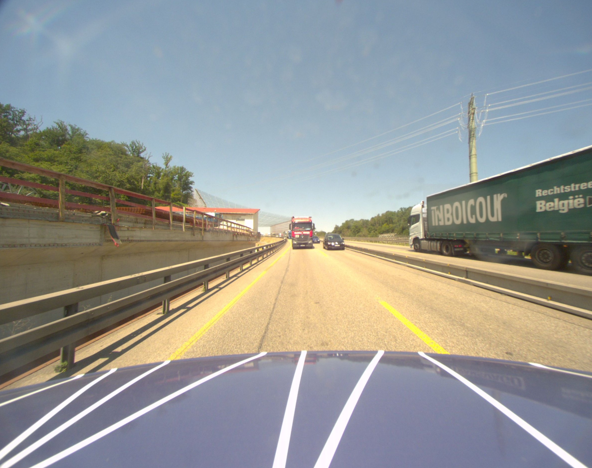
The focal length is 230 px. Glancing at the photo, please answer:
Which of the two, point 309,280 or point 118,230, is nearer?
point 309,280

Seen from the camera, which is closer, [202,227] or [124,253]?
[124,253]

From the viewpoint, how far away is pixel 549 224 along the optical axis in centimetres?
782

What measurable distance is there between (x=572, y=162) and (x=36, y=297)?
18.5 m

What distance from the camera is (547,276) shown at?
7.69 metres

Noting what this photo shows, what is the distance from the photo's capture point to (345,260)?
14.2 metres

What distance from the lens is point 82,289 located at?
9.91 meters

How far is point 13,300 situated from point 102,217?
3.64 metres

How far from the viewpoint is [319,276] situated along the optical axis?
9.26 m

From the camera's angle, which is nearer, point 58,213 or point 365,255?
point 58,213

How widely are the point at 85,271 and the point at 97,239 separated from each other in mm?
1996

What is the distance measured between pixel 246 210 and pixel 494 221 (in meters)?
49.9

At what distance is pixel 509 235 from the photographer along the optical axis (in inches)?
371

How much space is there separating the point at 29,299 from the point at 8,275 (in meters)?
1.03

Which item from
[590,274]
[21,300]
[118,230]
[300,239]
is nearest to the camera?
[590,274]

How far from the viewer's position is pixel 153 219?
12.6m

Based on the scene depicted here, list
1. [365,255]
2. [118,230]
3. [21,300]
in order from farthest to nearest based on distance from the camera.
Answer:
[365,255] → [118,230] → [21,300]

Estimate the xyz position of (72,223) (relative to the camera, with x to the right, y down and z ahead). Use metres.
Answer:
(-7.86, -0.37, 8.37)

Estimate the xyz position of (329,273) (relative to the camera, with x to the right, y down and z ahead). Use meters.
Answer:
(1.48, 1.72, 9.77)

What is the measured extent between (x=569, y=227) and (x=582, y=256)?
100cm

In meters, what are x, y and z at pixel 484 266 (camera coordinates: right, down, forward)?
(8.79, 1.52, 10.22)

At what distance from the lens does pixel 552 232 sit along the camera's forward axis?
772 centimetres

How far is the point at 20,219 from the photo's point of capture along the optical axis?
685 cm
